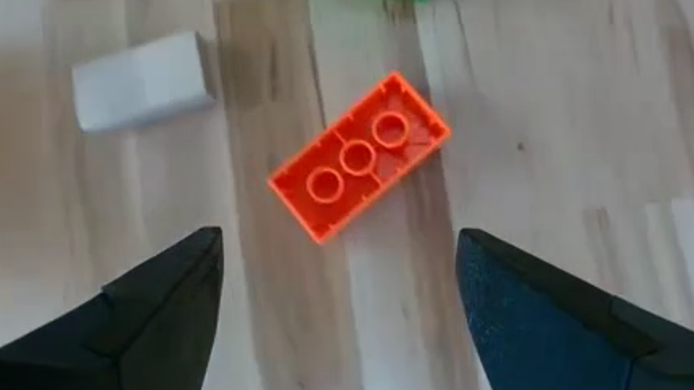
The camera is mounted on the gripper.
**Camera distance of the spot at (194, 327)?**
0.084 m

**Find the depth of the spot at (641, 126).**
0.203 m

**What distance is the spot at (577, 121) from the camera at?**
0.206 m

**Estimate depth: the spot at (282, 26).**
0.224 m

